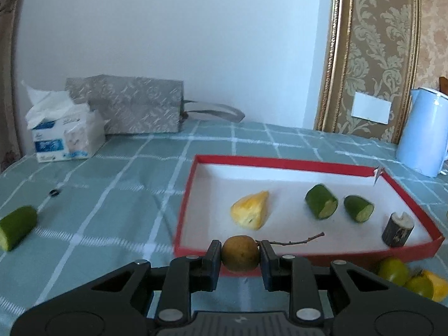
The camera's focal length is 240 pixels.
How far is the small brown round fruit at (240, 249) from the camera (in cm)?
13.6
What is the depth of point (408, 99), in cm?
68.1
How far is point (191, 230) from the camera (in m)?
0.24
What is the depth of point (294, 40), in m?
0.66
